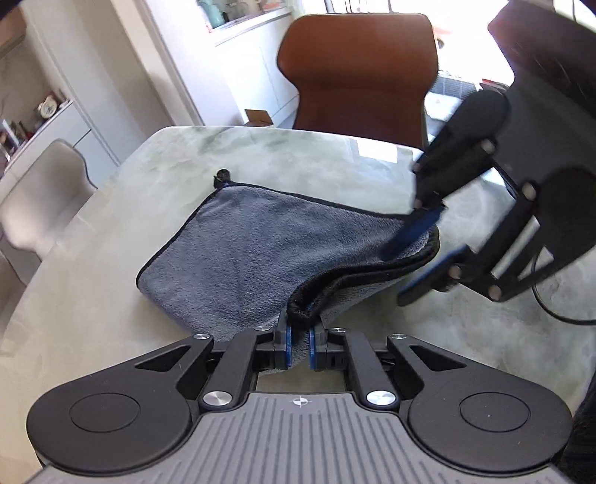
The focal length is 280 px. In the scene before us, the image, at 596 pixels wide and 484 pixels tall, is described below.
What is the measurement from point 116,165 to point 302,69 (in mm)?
1026

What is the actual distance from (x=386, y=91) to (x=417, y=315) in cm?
66.3

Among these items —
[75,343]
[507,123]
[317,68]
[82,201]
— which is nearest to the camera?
[507,123]

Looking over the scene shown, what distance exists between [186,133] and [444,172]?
54.1cm

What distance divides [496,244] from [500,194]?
0.20 metres

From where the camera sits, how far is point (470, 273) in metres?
0.13

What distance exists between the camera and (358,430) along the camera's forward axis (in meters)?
0.05

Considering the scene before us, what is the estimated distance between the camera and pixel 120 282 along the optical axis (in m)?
0.32

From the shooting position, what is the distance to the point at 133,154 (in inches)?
22.08

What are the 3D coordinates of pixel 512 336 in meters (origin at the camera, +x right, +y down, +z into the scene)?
(0.175, 0.069, 0.172)

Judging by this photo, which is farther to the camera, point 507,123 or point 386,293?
point 386,293

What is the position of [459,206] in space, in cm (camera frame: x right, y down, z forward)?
(17.1, -4.9, 26.1)

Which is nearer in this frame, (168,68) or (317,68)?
(317,68)

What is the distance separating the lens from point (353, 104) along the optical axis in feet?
2.38

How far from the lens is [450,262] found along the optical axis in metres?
0.14

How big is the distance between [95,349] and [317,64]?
817 mm

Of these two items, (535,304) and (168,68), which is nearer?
(535,304)

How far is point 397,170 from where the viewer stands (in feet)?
1.02

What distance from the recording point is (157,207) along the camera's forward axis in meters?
0.39

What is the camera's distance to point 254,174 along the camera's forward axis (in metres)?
0.37

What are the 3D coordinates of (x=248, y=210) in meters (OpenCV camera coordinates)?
(-0.058, -0.046, 0.310)

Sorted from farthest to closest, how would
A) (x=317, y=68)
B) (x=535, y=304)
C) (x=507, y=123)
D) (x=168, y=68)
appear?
(x=168, y=68), (x=317, y=68), (x=535, y=304), (x=507, y=123)

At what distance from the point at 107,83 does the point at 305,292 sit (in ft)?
4.73
